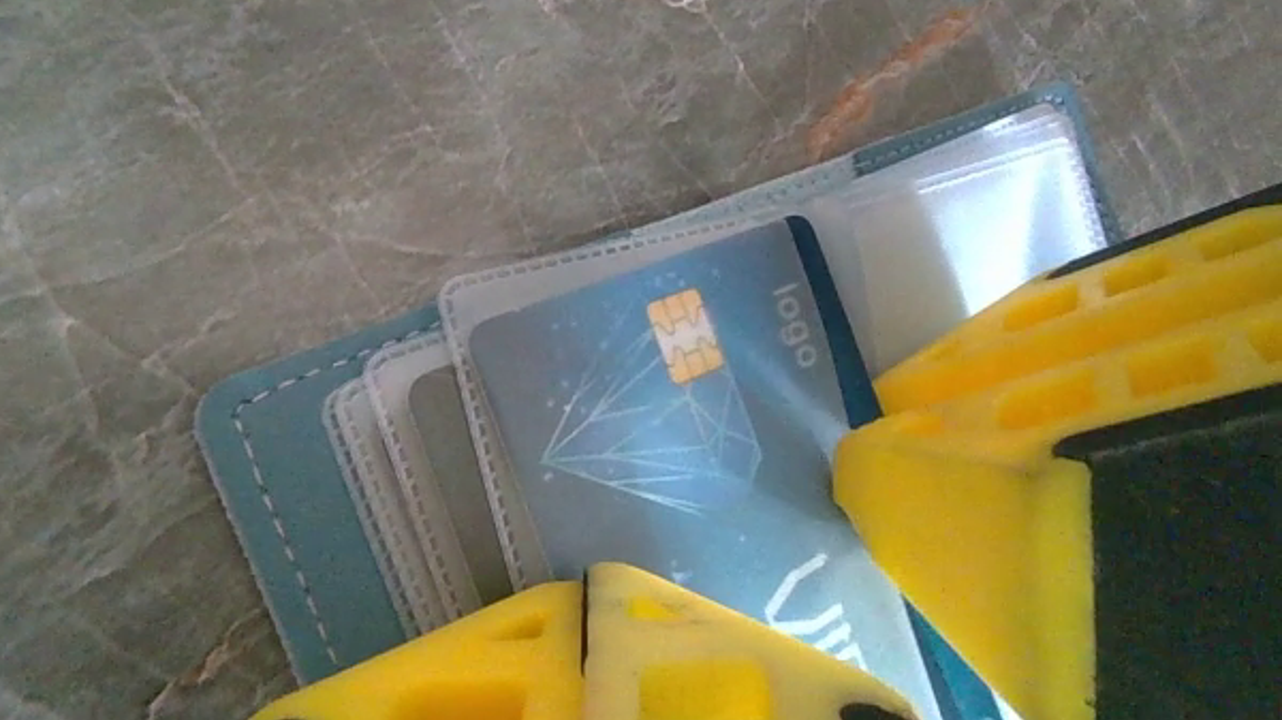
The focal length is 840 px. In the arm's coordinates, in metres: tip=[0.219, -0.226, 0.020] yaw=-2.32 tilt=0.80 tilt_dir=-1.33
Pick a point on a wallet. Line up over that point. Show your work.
Wallet: pixel (278, 473)
Where the gripper would land: (552, 600)
Offset right in the image ≈ -0.033 m
Offset up in the image ≈ 0.016 m
Image right, in the arm's axes = (cos(yaw), sin(yaw)) = (cos(-2.32), sin(-2.32)) = (-0.681, -0.732)
Image up, in the arm's axes = (-sin(yaw), cos(yaw)) = (0.732, -0.681)
Move = offset right × image right + offset up × image up = -0.033 × (-0.681, -0.732) + 0.016 × (0.732, -0.681) = (0.034, 0.013) m
Goal = tip + move = (0.219, -0.226) + (0.034, 0.013) = (0.253, -0.213) m
Distance to move = √(0.034² + 0.013²) = 0.036 m
Lined up before the move (within 0.02 m)? 0.036 ≥ 0.02, so no
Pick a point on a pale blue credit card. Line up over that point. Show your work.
Pale blue credit card: pixel (642, 409)
Where the gripper would land: (552, 600)
Offset right in the image ≈ 0.010 m
Offset up in the image ≈ 0.023 m
Image right, in the arm's axes = (cos(yaw), sin(yaw)) = (cos(-2.32), sin(-2.32)) = (-0.681, -0.732)
Image up, in the arm's axes = (-sin(yaw), cos(yaw)) = (0.732, -0.681)
Move = offset right × image right + offset up × image up = 0.010 × (-0.681, -0.732) + 0.023 × (0.732, -0.681) = (0.010, -0.023) m
Goal = tip + move = (0.219, -0.226) + (0.010, -0.023) = (0.229, -0.249) m
Distance to move = √(0.010² + (-0.023)²) = 0.025 m
Lined up before the move (within 0.02 m)? 0.025 ≥ 0.02, so no
